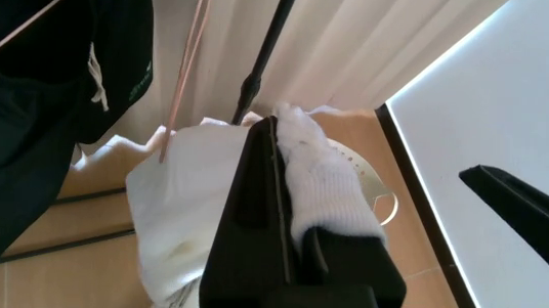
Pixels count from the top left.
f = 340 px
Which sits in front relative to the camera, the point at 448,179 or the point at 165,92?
the point at 165,92
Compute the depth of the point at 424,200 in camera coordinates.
1.62 m
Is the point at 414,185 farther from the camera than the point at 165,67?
yes
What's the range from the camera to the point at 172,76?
1.01 m
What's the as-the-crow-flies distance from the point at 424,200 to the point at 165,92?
1.25 m
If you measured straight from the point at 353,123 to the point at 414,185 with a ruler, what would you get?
0.42 m
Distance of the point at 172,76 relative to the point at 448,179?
1.20 m
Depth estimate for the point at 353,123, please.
1.77 m
